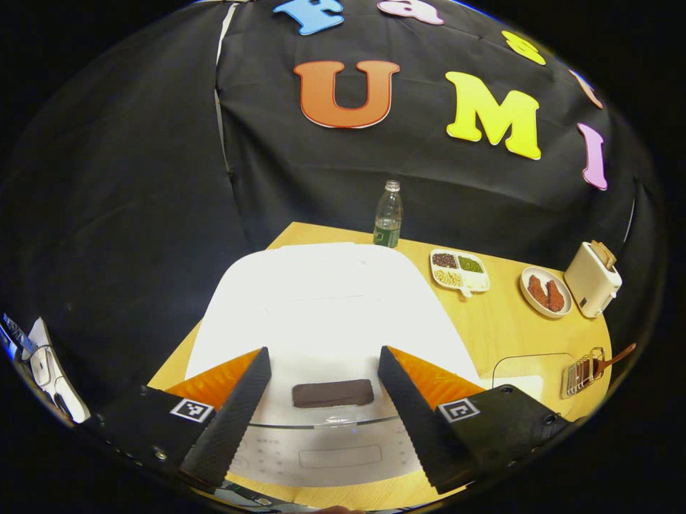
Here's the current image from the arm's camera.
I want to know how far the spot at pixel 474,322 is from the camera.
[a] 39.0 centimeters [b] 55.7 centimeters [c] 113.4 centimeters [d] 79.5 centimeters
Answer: [a] 39.0 centimeters
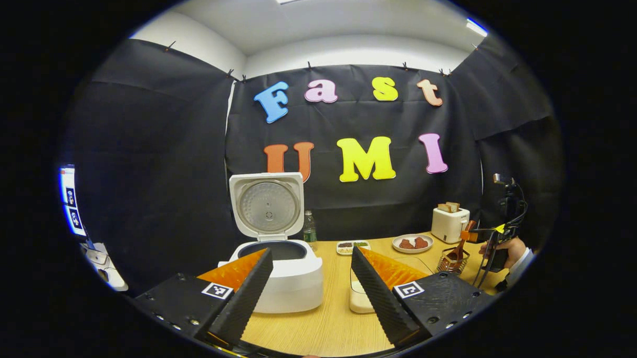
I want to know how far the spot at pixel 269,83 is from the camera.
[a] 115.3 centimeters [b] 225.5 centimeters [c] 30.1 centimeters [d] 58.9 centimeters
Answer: [a] 115.3 centimeters
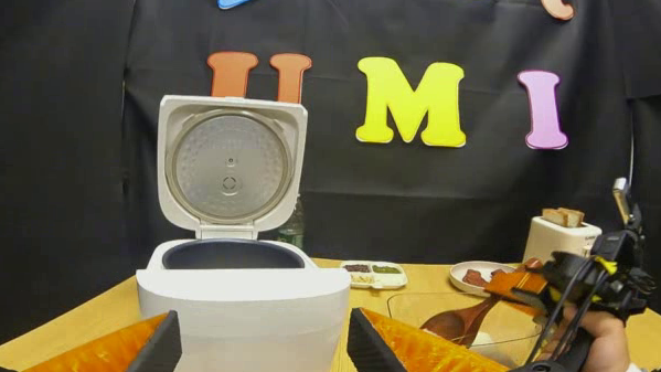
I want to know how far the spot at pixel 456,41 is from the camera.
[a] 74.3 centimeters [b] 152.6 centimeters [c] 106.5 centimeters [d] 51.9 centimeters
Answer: [c] 106.5 centimeters
